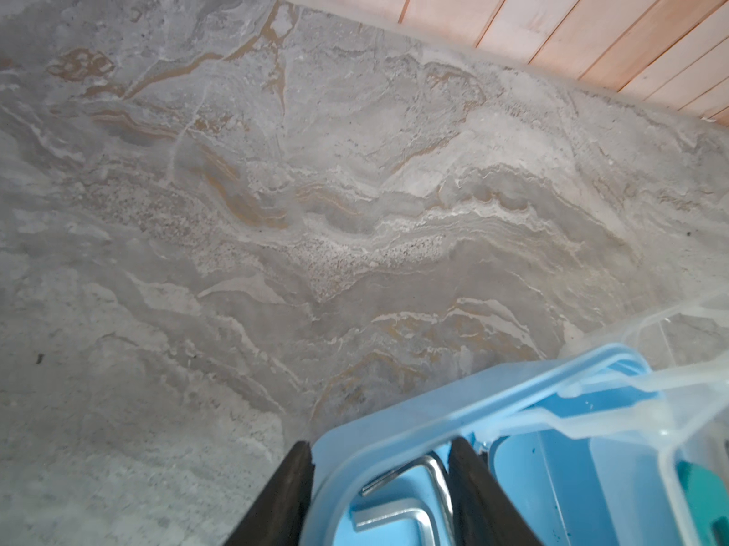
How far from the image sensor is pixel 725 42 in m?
0.302

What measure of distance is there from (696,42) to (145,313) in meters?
0.516

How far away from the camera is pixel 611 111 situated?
0.295m

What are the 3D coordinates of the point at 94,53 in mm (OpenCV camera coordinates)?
(-131, -100, 159)

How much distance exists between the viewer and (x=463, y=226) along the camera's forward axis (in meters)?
0.204

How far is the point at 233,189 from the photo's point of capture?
16.3 centimetres

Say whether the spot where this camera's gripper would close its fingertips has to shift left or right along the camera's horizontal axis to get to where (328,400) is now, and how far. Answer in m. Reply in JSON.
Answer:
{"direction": "left", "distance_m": 0.022}

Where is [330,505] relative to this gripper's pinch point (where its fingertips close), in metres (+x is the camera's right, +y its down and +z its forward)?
(-0.012, 0.001, -0.017)

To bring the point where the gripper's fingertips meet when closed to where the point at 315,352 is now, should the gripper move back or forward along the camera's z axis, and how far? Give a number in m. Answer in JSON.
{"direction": "forward", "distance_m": 0.064}

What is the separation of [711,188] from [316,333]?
1.506 feet

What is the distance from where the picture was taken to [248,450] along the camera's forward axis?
0.138 metres

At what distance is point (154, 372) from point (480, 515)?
0.443ft

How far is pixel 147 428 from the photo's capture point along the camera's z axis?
0.424 ft

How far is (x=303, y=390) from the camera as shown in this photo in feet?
0.492

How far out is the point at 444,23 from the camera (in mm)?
263

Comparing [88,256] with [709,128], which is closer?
[88,256]

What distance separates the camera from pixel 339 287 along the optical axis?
0.168 meters

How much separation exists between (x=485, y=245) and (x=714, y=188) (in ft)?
1.124

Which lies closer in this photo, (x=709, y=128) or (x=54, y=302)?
(x=54, y=302)

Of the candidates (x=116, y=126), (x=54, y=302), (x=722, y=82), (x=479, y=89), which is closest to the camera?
(x=54, y=302)

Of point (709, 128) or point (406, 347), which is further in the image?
point (709, 128)

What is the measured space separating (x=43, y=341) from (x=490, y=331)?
21.7cm

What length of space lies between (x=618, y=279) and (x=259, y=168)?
11.03 inches

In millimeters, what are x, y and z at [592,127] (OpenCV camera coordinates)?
(212, -127, 278)

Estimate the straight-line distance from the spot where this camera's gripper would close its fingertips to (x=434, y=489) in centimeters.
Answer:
7.7

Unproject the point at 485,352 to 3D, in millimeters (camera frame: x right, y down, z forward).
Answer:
(76, 47, 186)

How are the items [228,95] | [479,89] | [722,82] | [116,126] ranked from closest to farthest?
[116,126]
[228,95]
[479,89]
[722,82]
